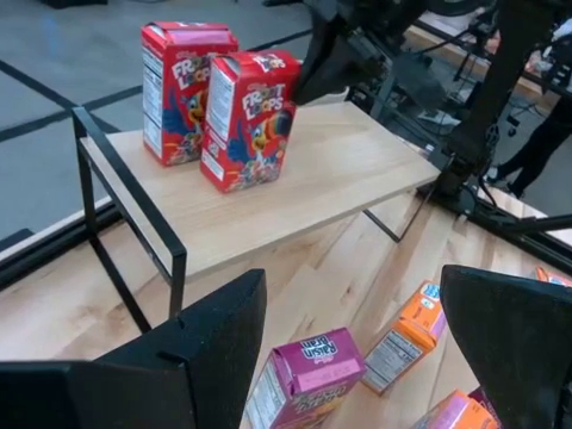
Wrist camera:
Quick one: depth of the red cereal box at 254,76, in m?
Roughly 0.316m.
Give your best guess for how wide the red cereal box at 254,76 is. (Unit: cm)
About 7.9cm.
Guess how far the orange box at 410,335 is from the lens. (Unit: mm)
Maybe 360mm.
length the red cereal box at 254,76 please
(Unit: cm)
13.0cm.
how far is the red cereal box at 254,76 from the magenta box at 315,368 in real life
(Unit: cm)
It comes to 24.1cm.
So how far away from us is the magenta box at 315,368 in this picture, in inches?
Roughly 12.0in.
